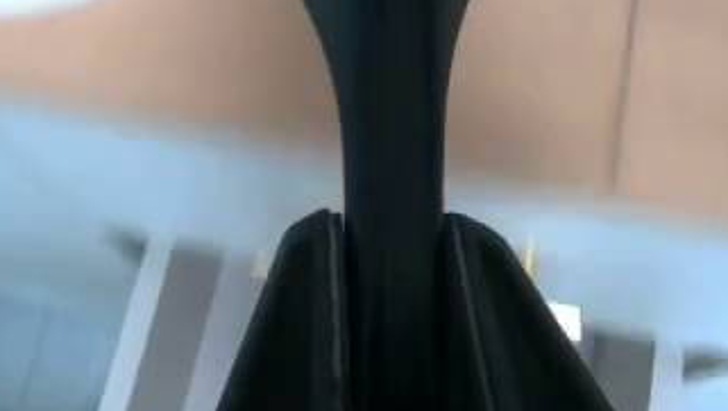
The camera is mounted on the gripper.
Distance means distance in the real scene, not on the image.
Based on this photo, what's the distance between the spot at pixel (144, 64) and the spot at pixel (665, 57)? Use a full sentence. The estimated distance from the spot at pixel (665, 57) to the spot at pixel (144, 64) is 146 mm.
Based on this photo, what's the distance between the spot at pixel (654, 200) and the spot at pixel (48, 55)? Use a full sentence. The estimated distance from the spot at pixel (48, 55) to the spot at pixel (654, 200) is 175 mm.
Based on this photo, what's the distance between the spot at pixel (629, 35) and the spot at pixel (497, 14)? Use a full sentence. The estimated distance from the spot at pixel (497, 14) to the spot at pixel (629, 35) is 37 mm.
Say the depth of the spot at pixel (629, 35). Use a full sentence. The spot at pixel (629, 35) has a depth from the camera of 212 mm.
